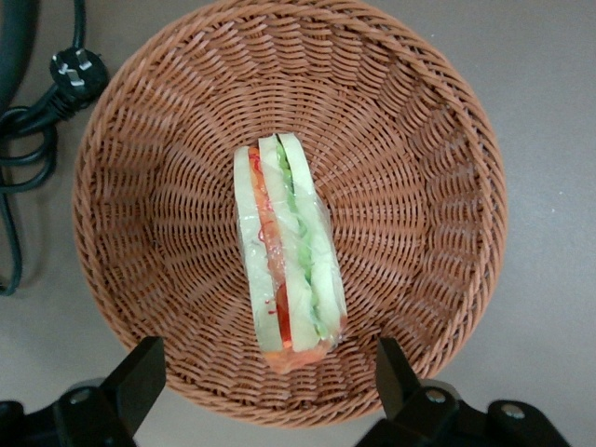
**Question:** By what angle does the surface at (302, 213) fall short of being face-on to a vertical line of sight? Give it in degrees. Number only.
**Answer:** 46

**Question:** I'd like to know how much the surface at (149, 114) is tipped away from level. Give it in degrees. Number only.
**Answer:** 60

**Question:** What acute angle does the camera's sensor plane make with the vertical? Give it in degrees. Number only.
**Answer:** 80

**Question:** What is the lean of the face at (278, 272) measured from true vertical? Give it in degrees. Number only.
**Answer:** 52

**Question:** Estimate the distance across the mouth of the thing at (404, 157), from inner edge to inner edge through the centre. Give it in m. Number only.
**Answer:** 0.274

